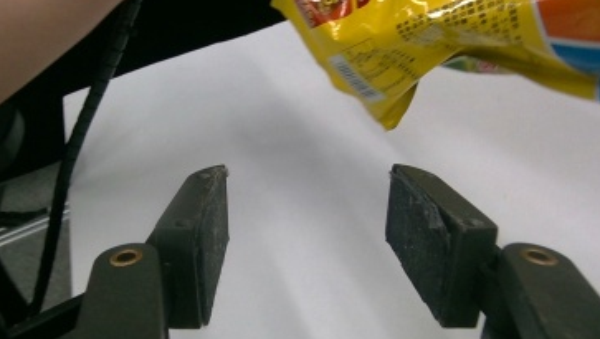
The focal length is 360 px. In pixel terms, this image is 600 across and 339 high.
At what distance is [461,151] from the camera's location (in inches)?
10.41

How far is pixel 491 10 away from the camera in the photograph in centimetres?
12.4

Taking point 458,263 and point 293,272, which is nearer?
point 458,263

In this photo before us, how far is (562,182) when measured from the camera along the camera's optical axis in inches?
9.28

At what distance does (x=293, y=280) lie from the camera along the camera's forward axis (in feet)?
0.684

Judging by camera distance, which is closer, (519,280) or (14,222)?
(519,280)

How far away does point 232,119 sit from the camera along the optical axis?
320 millimetres

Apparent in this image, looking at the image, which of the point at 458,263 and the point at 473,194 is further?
the point at 473,194

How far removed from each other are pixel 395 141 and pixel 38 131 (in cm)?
120.3

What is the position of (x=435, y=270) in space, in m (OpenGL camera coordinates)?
(0.030, -0.022, -0.081)

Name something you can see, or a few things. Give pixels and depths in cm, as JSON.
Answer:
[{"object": "yellow pouch", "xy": [461, 33], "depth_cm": 13.4}]

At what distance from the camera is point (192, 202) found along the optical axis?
3.20 inches

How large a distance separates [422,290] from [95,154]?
12.24 inches

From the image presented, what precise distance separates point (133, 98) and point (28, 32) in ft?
0.595

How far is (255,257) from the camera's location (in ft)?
0.728

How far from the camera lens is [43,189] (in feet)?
3.952

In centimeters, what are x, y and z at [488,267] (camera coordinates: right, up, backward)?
(3.8, -2.0, -7.5)

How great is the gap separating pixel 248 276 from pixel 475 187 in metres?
0.156
